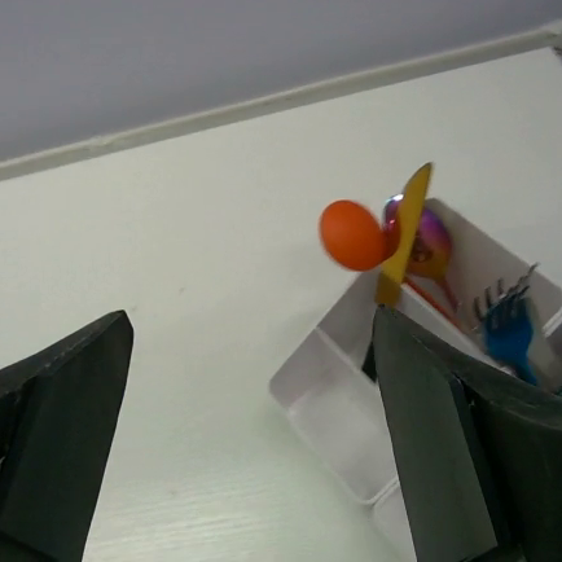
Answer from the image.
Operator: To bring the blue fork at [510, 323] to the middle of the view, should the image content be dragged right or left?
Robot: left
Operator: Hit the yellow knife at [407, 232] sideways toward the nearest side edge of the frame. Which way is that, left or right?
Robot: right
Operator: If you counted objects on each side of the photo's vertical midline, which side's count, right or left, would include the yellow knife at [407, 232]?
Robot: right
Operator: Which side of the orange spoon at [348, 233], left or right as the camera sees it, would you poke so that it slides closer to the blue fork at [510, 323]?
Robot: left
